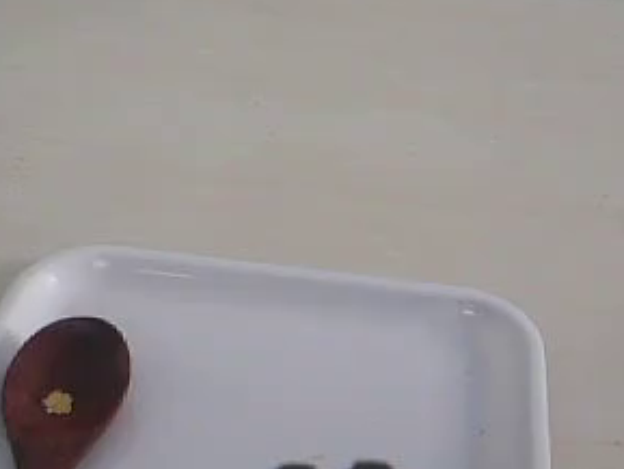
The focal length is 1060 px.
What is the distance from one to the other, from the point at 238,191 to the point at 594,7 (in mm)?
311

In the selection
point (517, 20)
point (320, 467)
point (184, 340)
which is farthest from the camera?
point (517, 20)

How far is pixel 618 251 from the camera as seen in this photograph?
46.4 centimetres

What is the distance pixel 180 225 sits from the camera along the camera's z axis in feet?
1.53

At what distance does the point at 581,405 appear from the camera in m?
0.39

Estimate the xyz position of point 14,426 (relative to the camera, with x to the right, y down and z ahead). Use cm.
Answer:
(-9.7, 6.3, 35.2)

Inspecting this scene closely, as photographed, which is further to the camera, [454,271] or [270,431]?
[454,271]

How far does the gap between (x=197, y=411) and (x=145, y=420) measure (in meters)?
0.02

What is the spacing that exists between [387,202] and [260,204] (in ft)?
0.19

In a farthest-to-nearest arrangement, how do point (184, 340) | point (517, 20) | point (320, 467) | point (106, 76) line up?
1. point (517, 20)
2. point (106, 76)
3. point (184, 340)
4. point (320, 467)

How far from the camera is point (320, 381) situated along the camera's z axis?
1.282 ft

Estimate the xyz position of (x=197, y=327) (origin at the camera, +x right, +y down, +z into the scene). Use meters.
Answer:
(-0.044, 0.036, 0.413)

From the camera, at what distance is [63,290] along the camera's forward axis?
0.42m

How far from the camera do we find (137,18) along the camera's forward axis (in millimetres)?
633

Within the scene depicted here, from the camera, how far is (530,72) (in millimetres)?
602

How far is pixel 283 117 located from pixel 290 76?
0.05 meters

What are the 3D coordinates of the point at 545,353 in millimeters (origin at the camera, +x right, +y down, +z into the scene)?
(90, 46, 409)

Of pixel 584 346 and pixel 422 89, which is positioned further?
pixel 422 89

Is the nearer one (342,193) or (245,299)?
(245,299)

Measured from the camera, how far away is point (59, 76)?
57.1 centimetres

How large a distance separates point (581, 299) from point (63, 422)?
213mm

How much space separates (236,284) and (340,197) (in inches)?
3.29

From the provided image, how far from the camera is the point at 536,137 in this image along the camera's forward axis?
0.54m
